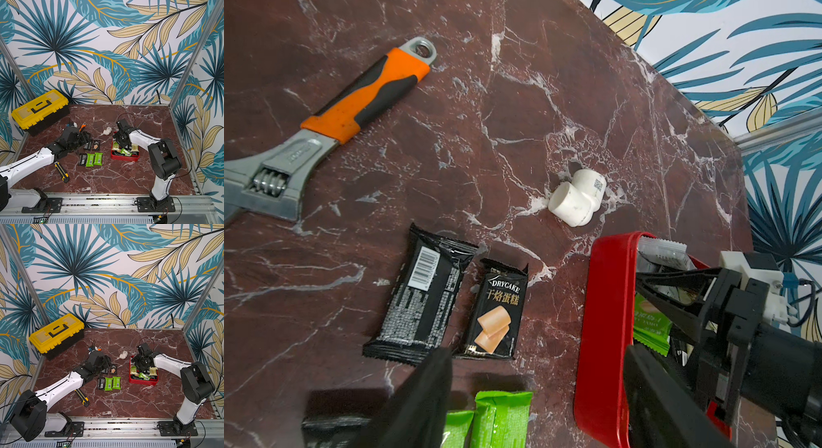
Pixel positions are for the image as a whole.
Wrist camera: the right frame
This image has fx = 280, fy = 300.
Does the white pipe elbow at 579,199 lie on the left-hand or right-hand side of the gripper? Right.
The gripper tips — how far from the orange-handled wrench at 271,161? 19.0 cm.
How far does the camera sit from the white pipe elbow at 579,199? 27.6 cm.
